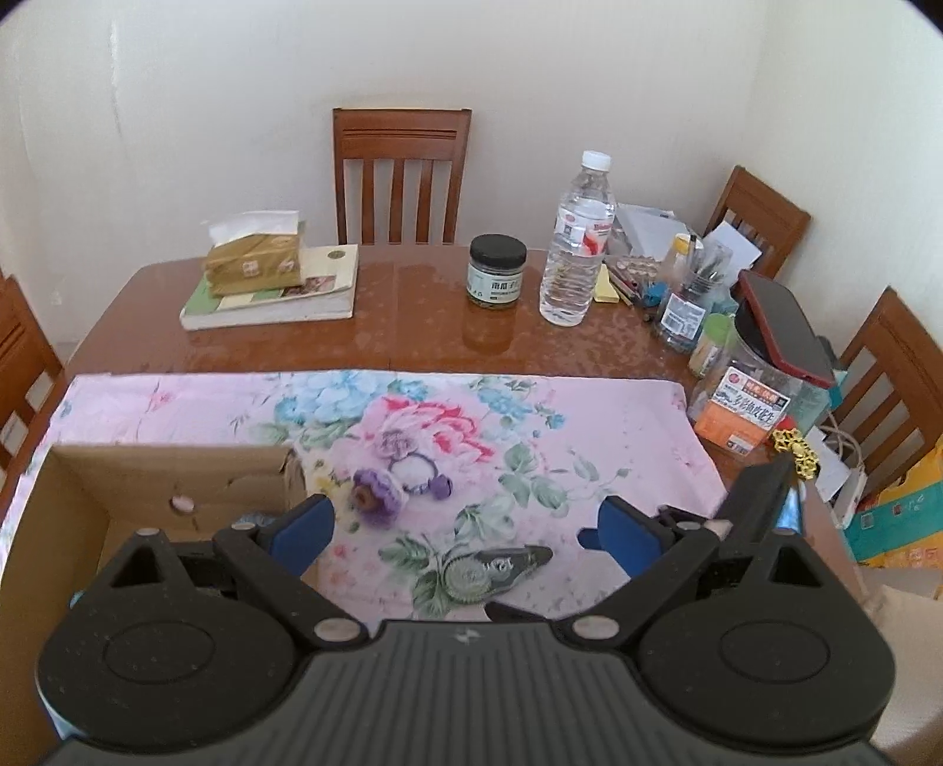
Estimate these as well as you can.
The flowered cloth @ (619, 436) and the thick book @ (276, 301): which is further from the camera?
the thick book

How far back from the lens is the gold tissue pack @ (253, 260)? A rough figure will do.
roughly 48 cm

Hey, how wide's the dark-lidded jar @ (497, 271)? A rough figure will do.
roughly 7 cm

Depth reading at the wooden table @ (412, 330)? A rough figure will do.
roughly 52 cm

